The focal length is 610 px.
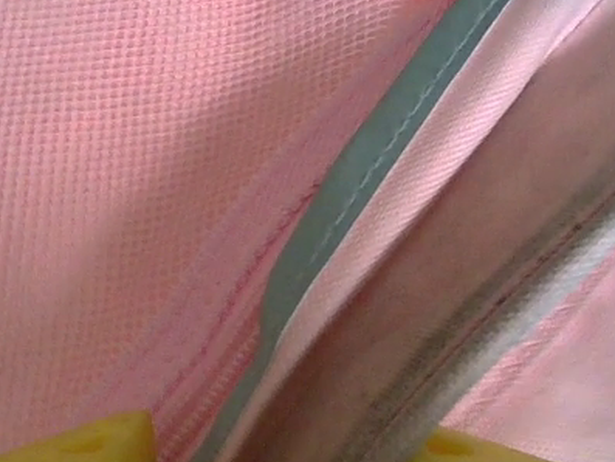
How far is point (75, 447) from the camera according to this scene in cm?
7.7

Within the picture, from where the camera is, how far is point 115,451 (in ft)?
0.248

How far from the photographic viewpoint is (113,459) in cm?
7.4

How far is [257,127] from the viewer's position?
0.123 meters

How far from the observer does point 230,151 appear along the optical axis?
0.122m
